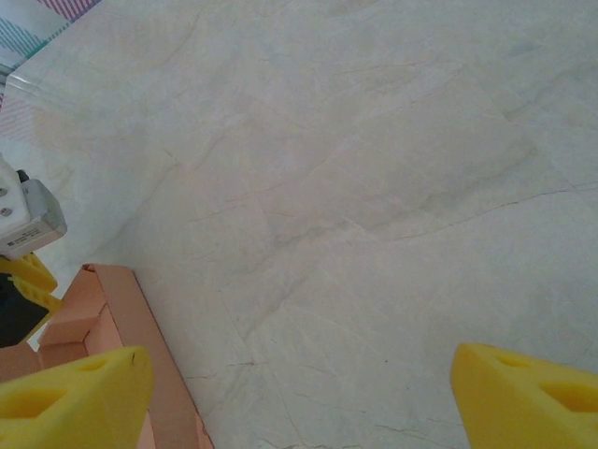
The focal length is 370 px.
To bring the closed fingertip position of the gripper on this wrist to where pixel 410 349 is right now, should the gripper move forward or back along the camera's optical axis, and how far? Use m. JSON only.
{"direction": "forward", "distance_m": 0.094}

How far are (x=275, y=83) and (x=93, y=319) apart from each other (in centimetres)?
26.9

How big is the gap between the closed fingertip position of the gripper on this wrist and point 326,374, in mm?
129

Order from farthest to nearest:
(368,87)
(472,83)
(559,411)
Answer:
(368,87)
(472,83)
(559,411)

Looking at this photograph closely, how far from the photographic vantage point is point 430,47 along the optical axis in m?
0.21

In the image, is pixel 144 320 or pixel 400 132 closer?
pixel 400 132

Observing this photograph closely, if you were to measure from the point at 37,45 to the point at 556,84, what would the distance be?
0.76 meters

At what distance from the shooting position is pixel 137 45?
1.335 ft

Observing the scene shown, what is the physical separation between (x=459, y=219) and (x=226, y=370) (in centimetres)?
18.0

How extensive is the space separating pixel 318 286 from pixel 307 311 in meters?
0.02

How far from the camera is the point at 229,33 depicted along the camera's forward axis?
31.7 cm

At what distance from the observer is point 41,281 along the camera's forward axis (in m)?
0.31

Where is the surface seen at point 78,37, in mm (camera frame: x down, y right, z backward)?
(-264, -304, -511)

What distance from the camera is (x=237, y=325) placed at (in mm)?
255

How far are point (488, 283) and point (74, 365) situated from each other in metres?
0.17

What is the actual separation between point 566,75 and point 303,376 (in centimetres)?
20.6

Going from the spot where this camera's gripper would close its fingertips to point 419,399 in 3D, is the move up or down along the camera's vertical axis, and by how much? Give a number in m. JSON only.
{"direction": "down", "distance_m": 0.051}

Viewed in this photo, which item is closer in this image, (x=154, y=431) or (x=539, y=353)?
(x=539, y=353)

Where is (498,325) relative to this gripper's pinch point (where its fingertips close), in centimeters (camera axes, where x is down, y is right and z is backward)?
(1.1, 9.2, -7.4)

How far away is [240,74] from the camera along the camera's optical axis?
29.9cm

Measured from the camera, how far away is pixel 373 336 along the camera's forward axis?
0.20 metres

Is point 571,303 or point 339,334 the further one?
point 339,334

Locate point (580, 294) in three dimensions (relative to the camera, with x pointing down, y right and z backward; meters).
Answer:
(0.029, 0.119, -0.152)

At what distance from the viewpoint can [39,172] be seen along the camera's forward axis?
0.51 metres

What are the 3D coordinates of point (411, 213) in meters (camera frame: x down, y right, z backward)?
(-0.007, 0.063, -0.199)

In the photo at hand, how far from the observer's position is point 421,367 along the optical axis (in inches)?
7.17

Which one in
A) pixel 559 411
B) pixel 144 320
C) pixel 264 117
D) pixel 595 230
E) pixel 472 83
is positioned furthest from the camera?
pixel 144 320
